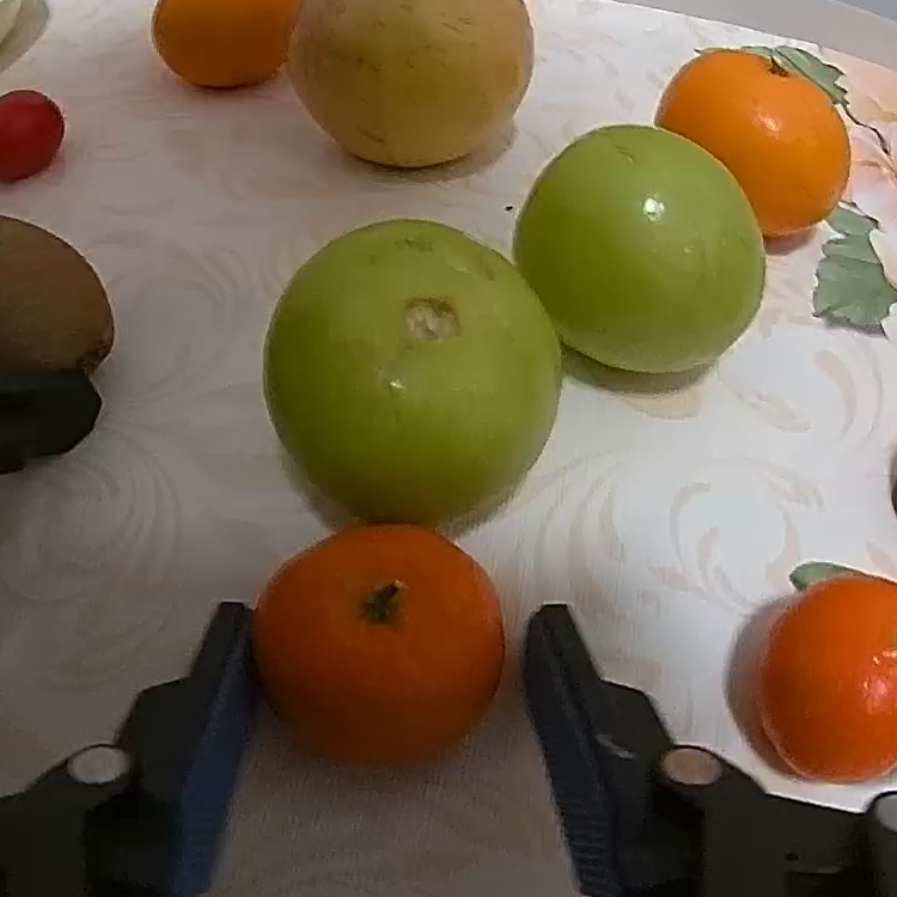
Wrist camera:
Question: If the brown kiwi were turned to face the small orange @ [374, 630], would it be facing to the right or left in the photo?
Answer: Right

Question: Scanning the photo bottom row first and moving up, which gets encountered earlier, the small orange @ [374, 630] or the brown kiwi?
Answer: The small orange

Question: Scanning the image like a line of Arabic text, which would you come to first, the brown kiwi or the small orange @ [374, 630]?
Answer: The small orange

